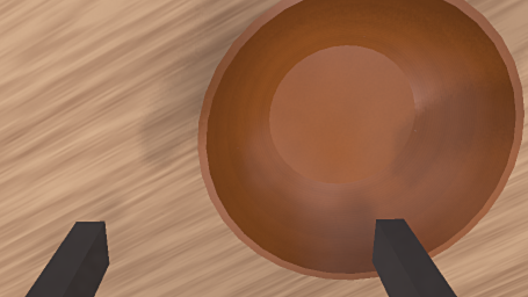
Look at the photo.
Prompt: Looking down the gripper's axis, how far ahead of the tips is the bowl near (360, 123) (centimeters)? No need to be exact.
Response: 3cm

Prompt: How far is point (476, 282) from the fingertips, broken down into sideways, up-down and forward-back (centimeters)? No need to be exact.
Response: 12cm to the right, 5cm down, 4cm forward

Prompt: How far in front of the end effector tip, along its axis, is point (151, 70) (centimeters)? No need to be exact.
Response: 4cm

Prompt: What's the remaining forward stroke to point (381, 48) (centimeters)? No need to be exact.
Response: 3cm

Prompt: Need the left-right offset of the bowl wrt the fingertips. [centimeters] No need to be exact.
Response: 5cm to the right

